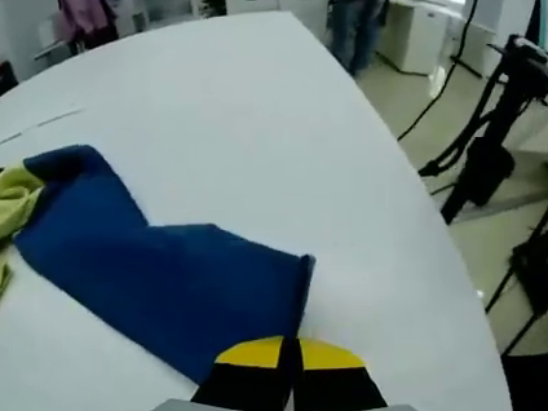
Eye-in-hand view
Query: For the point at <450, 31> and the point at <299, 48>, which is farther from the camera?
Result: My answer is the point at <450, 31>.
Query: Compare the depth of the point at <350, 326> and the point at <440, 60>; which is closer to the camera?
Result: the point at <350, 326>
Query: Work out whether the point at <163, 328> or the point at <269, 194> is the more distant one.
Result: the point at <269, 194>
